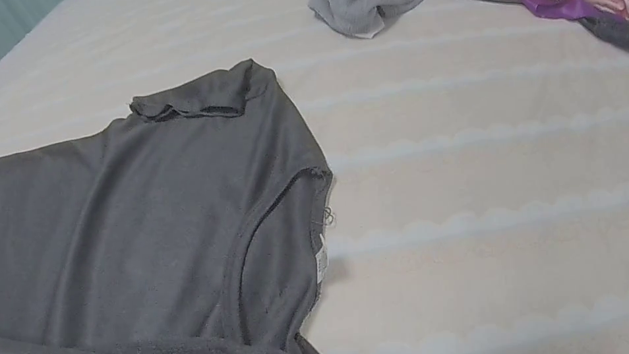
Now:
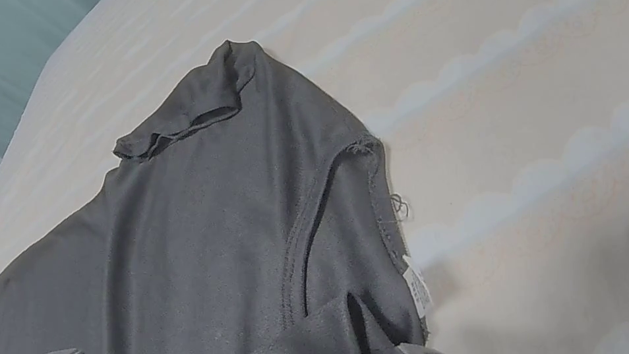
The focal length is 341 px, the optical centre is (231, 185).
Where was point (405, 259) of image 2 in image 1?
[320, 248]
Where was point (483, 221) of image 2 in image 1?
[377, 243]
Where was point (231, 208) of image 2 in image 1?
[212, 180]
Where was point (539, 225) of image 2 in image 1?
[410, 258]
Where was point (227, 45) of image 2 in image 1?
[249, 62]
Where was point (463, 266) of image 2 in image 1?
[354, 265]
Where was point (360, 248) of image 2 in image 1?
[294, 233]
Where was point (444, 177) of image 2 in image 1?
[363, 209]
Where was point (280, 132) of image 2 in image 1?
[267, 142]
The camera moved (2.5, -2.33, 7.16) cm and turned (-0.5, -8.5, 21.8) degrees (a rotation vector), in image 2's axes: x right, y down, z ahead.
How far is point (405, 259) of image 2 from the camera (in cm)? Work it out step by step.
In image 1: (320, 248)
Lens distortion: too large to triangulate
Depth ≈ 14.1 cm
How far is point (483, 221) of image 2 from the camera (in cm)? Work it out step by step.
In image 1: (377, 243)
Lens distortion: too large to triangulate
Depth ≈ 12.8 cm
